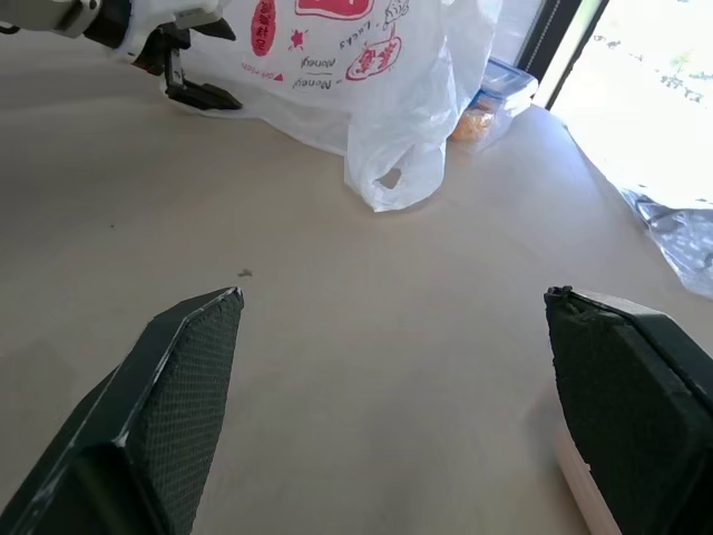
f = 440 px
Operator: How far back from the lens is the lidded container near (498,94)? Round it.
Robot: Depth: 0.46 meters.
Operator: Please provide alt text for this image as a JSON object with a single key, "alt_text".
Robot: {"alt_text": "View between two black gripper fingers of a tan tabletop with a white plastic bag printed in red, a clear lidded container beside it, and a second robotic gripper at the upper left."}
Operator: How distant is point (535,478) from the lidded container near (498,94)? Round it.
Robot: About 0.38 meters apart.
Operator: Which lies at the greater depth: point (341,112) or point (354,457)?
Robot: Point (341,112), I'd say.
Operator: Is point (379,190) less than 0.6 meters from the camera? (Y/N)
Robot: Y.
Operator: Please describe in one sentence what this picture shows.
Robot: Two dark gripper fingers extend over a mostly clear, brownish tabletop, with a white plastic bag bearing red print, a clear container with a blue-rimmed lid, and part of another robotic gripper visible towards the back.
